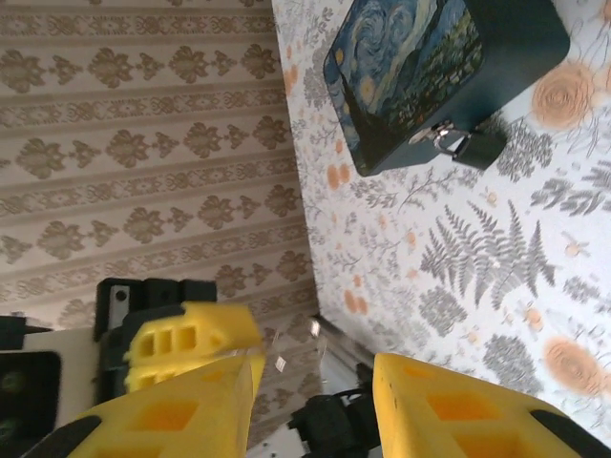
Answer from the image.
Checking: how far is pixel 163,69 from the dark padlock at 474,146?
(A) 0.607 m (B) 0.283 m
A
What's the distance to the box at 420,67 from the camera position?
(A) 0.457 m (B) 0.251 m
B
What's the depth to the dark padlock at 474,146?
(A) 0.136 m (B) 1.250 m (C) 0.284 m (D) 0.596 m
C
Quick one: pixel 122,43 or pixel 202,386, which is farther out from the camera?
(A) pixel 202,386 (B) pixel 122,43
B
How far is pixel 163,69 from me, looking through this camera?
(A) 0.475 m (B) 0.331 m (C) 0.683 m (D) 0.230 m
C
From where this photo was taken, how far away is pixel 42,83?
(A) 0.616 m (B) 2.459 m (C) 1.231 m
A
